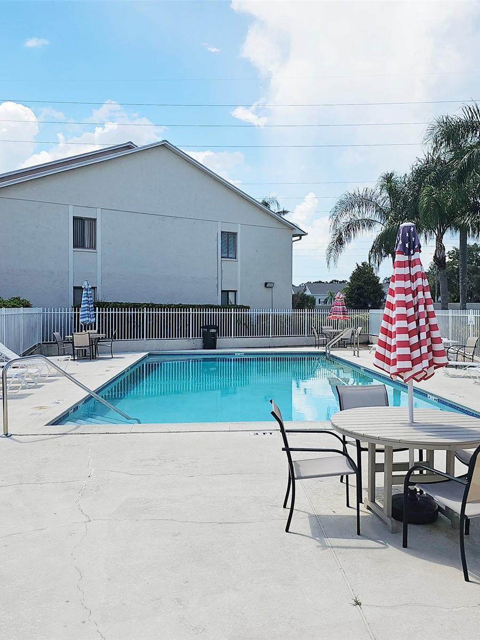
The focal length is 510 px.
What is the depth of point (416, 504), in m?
4.039
